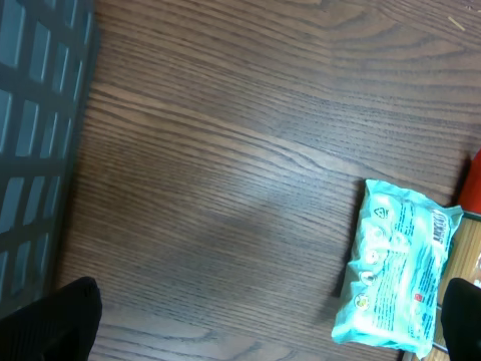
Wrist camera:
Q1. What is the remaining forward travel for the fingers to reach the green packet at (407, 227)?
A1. 13.9 cm

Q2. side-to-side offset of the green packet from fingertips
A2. right by 10.9 cm

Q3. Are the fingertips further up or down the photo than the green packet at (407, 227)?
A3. down

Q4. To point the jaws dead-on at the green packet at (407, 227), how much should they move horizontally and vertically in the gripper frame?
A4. right by 10.9 cm / down by 6.9 cm

